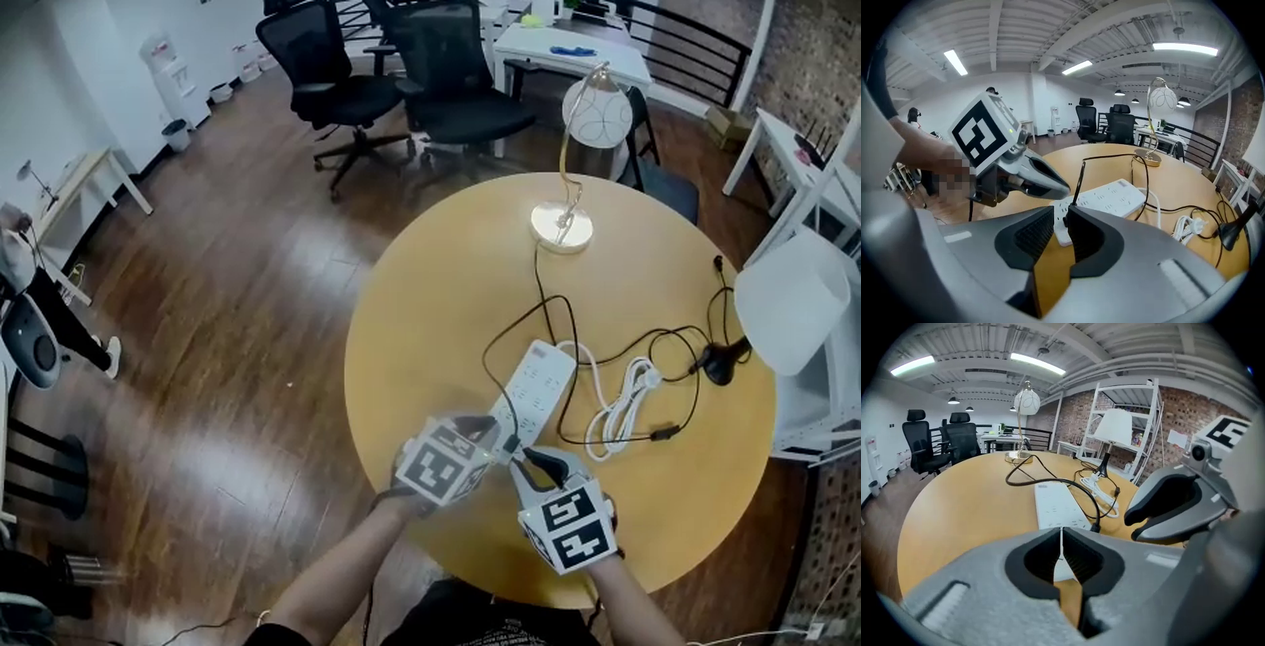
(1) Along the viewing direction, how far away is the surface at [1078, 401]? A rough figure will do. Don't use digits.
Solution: two hundred thirty-two centimetres
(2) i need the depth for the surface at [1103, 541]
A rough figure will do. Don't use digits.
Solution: six centimetres
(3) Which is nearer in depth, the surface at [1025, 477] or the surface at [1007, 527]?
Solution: the surface at [1007, 527]
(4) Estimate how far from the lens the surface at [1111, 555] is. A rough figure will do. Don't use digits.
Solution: five centimetres
